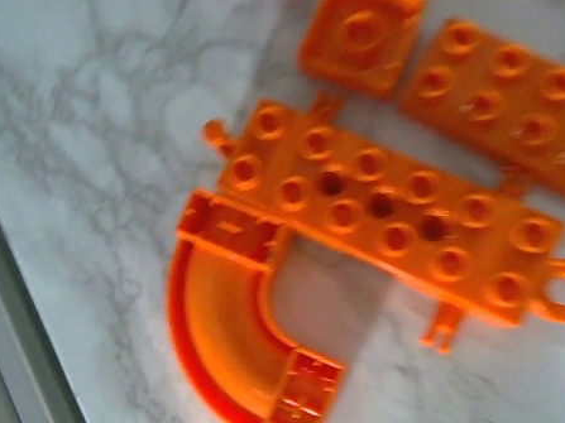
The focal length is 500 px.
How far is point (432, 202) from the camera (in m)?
0.138
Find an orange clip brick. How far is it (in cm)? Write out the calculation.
Pixel: (531, 111)
Edge pixels: (494, 157), (544, 58)
Apparent span = sqrt((544 - 494)^2 + (157 - 58)^2) = 111 px
True span: about 3.2 cm
Distance = focal length * true span / apparent span = 500 * 3.2 / 111 = 14.4 cm
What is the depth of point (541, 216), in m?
0.132
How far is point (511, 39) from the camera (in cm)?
15.9
